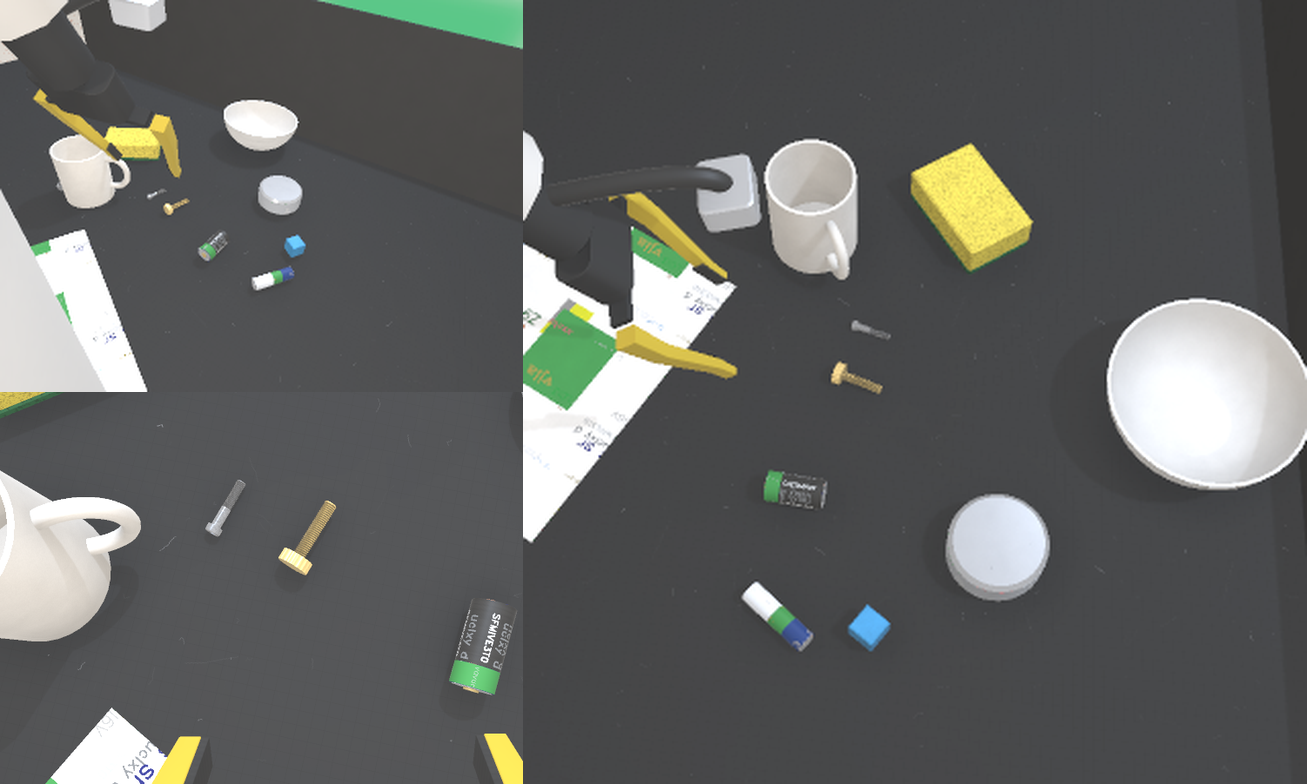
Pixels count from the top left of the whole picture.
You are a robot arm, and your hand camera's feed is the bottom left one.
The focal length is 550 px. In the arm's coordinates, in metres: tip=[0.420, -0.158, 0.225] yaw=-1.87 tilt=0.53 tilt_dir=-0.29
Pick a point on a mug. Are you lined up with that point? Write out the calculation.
Mug: pixel (39, 558)
Spot straight below the gripper: (342, 708)
Gap right in the image ~ -0.140 m
Gap up in the image ~ 0.075 m
Image right, in the arm's axes = (cos(yaw), sin(yaw)) = (cos(-1.87), sin(-1.87)) = (-0.295, -0.956)
Image up, in the arm's axes = (-sin(yaw), cos(yaw)) = (0.956, -0.295)
Move = gap right * image right + gap up * image up = -0.140 * (-0.295, -0.956) + 0.075 * (0.956, -0.295) = (0.113, 0.112) m
Goal = tip + move = (0.420, -0.158) + (0.113, 0.112) = (0.533, -0.046) m
Distance to move = sqrt(0.113**2 + 0.112**2) = 0.159 m
Lined up (within 0.02 m)? 0.159 >= 0.02, so no
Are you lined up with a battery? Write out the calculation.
Battery: pixel (483, 646)
Spot straight below the gripper: (342, 708)
Gap right in the image ~ 0.077 m
Gap up in the image ~ 0.035 m
Image right, in the arm's axes = (cos(yaw), sin(yaw)) = (cos(-1.87), sin(-1.87)) = (-0.295, -0.956)
Image up, in the arm's axes = (-sin(yaw), cos(yaw)) = (0.956, -0.295)
Move = gap right * image right + gap up * image up = 0.077 * (-0.295, -0.956) + 0.035 * (0.956, -0.295) = (0.011, -0.084) m
Goal = tip + move = (0.420, -0.158) + (0.011, -0.084) = (0.431, -0.242) m
Distance to move = sqrt(0.011**2 + (-0.084)**2) = 0.085 m
Lined up (within 0.02 m)? 0.085 >= 0.02, so no
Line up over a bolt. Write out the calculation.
Bolt: pixel (307, 541)
Spot straight below the gripper: (342, 708)
Gap right in the image ~ -0.020 m
Gap up in the image ~ 0.098 m
Image right, in the arm's axes = (cos(yaw), sin(yaw)) = (cos(-1.87), sin(-1.87)) = (-0.295, -0.956)
Image up, in the arm's axes = (-sin(yaw), cos(yaw)) = (0.956, -0.295)
Move = gap right * image right + gap up * image up = -0.020 * (-0.295, -0.956) + 0.098 * (0.956, -0.295) = (0.100, -0.010) m
Goal = tip + move = (0.420, -0.158) + (0.100, -0.010) = (0.520, -0.168) m
Distance to move = sqrt(0.100**2 + (-0.010)**2) = 0.100 m
Already lined up (within 0.02 m)? 0.100 >= 0.02, so no
